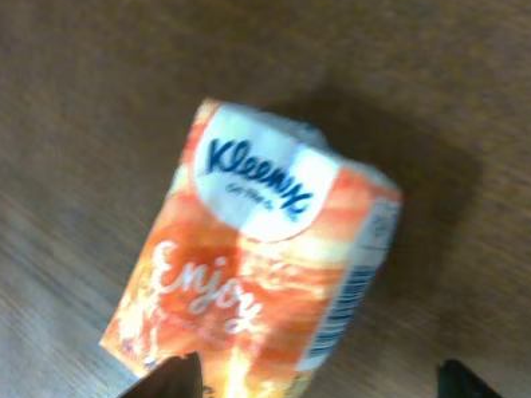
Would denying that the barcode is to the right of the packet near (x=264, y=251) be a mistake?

yes

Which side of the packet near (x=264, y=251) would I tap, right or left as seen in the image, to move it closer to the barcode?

left

